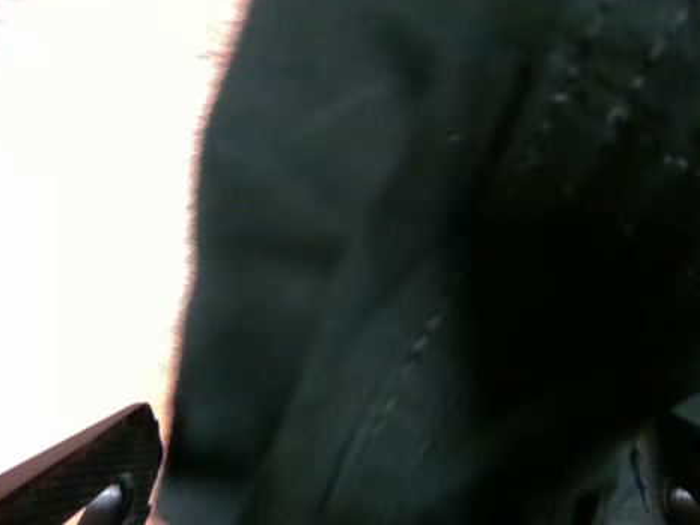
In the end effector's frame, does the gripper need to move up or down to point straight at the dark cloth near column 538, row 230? Go up.
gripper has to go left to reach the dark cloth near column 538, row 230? no
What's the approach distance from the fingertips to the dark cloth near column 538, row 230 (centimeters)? Around 2 cm to go.
